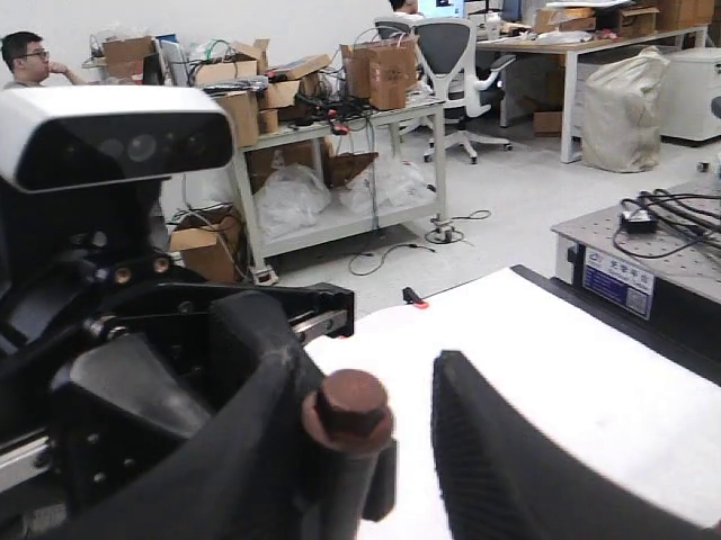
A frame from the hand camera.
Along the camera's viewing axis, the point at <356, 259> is 266.4 cm out.
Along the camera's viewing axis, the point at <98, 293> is 18.3 cm out.
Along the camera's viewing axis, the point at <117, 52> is 343.0 cm out.
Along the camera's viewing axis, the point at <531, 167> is 360.5 cm out.
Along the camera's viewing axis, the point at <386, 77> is 243.8 cm out.
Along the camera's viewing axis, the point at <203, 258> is 242.2 cm out.
